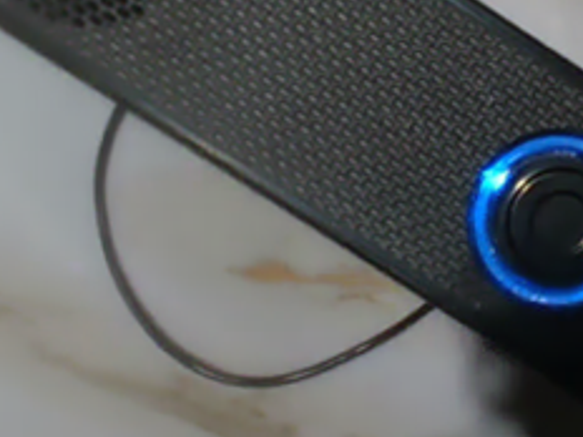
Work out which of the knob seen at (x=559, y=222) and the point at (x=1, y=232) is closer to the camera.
The knob seen at (x=559, y=222)
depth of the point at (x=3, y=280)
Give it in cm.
30.7 cm
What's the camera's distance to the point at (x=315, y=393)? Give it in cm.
30.0 cm
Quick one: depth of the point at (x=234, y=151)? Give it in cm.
24.0 cm
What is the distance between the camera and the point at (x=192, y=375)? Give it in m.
0.303 m
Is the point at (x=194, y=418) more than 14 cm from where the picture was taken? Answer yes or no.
Yes
